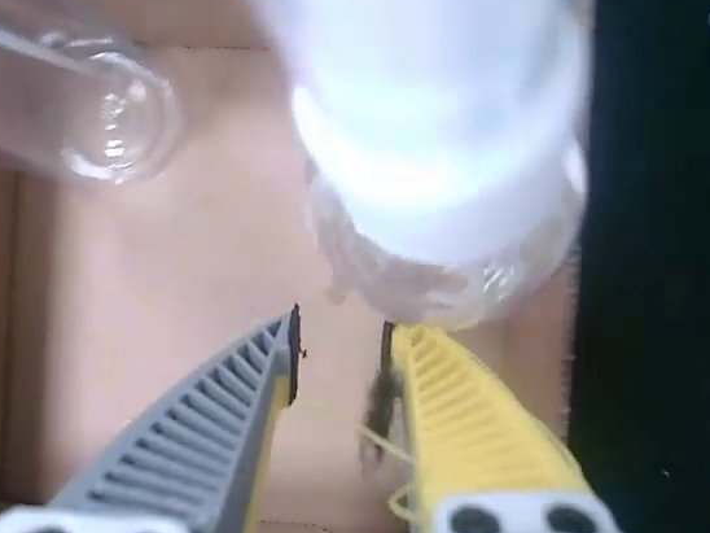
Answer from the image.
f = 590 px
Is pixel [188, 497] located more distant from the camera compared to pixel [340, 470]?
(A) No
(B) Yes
(A) No
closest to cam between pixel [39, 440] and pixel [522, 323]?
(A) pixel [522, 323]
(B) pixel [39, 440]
(A) pixel [522, 323]
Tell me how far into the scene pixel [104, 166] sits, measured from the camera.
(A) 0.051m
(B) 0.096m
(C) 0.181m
(C) 0.181m
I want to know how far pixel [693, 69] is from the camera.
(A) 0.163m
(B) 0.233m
(A) 0.163m
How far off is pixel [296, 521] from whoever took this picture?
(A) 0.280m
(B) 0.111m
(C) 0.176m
(C) 0.176m
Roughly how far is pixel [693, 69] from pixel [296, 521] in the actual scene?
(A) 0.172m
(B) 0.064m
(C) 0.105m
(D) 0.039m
(A) 0.172m
